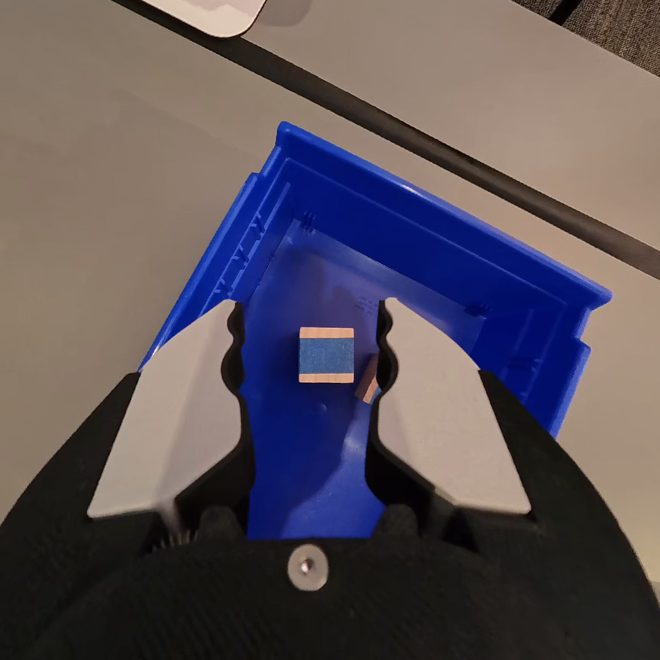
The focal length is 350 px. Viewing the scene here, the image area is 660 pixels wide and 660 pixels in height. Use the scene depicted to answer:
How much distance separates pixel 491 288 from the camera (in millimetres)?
257

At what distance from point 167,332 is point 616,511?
0.38 m

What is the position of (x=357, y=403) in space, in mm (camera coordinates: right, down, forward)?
(21, 59, 288)

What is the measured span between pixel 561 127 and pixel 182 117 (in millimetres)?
337

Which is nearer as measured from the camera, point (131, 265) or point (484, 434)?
point (484, 434)

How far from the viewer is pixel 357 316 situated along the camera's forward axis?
0.960ft

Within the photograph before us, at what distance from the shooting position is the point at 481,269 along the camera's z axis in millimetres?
239

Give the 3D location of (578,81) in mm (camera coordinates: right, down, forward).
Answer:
(227, -230, 331)

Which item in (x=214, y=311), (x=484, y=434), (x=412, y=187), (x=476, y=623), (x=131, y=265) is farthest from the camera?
(x=131, y=265)

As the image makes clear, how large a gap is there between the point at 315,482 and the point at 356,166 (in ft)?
0.76

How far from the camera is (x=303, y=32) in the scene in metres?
0.30

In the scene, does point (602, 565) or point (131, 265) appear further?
point (131, 265)

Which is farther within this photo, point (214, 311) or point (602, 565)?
point (214, 311)

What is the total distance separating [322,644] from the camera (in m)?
0.04

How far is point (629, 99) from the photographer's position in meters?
0.34

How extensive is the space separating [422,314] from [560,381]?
11.4 centimetres

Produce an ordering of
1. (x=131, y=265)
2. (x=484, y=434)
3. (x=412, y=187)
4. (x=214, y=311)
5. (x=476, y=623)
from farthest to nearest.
1. (x=131, y=265)
2. (x=412, y=187)
3. (x=214, y=311)
4. (x=484, y=434)
5. (x=476, y=623)

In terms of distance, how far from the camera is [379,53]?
312 millimetres

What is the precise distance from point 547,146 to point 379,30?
0.604 feet

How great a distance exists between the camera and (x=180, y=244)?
28.2 centimetres

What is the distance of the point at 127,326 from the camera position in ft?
0.90

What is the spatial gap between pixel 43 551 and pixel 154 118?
332 millimetres

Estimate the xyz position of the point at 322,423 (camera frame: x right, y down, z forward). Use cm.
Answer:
(-0.7, 7.4, 28.4)
